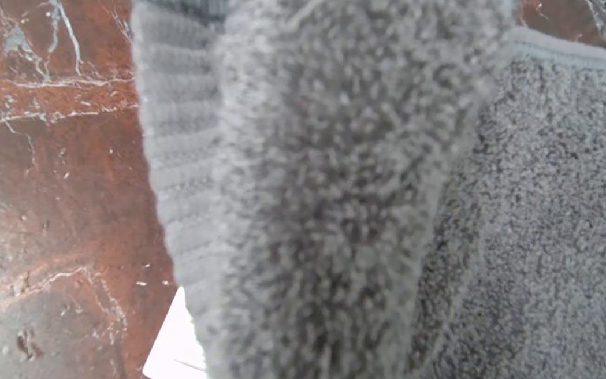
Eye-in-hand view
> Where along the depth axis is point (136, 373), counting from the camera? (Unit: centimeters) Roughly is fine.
12 cm
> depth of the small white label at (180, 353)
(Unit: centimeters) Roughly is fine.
13 cm
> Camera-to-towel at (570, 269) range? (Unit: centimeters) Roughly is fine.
14 cm
